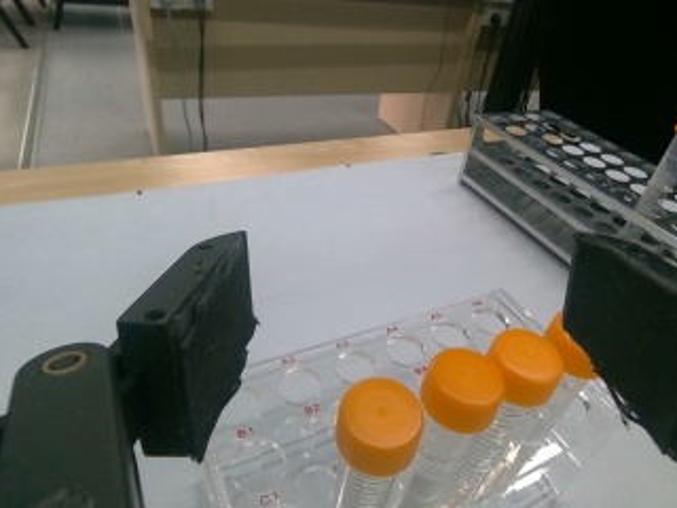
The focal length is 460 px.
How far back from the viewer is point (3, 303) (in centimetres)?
28.4

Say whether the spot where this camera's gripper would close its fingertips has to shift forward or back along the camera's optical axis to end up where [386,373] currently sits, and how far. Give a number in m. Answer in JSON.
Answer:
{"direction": "forward", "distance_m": 0.074}

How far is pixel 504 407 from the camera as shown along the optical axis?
0.427 ft

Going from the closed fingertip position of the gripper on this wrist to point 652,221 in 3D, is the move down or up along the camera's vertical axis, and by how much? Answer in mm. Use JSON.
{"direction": "up", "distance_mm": 24}

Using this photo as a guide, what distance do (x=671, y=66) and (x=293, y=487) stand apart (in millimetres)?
1319

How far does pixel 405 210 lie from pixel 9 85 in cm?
271.4

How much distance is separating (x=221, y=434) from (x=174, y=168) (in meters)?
0.37

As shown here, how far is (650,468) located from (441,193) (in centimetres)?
28.5

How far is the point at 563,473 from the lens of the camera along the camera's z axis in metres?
0.21

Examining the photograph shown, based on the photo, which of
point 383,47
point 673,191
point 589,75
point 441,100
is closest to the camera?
point 673,191

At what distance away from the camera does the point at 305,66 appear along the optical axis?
1.59 meters

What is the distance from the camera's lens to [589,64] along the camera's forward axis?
128.3 cm

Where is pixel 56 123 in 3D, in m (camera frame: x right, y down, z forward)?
(-1.246, -0.576, 2.083)

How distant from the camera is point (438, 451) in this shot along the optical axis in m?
0.13

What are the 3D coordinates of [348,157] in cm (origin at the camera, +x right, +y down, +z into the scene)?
(1.2, -11.1, 53.2)

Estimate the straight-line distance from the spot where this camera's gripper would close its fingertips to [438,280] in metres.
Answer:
0.24

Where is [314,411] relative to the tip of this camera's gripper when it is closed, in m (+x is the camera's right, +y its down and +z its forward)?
(-0.024, 0.056, 0.057)

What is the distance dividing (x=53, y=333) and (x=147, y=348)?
0.24 m

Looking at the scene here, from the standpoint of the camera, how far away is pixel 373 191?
44.0 cm

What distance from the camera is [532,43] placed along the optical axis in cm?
141.2

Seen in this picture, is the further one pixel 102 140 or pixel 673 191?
pixel 102 140

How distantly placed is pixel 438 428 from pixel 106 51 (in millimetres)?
3511

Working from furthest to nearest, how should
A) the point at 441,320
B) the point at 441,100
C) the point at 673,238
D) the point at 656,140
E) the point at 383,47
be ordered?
the point at 441,100, the point at 383,47, the point at 656,140, the point at 673,238, the point at 441,320

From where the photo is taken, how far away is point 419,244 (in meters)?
0.38

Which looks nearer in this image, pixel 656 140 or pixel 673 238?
pixel 673 238

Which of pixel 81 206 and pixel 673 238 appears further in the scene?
pixel 81 206

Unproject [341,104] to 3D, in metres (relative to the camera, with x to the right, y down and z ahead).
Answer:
(0.022, -0.846, 2.607)
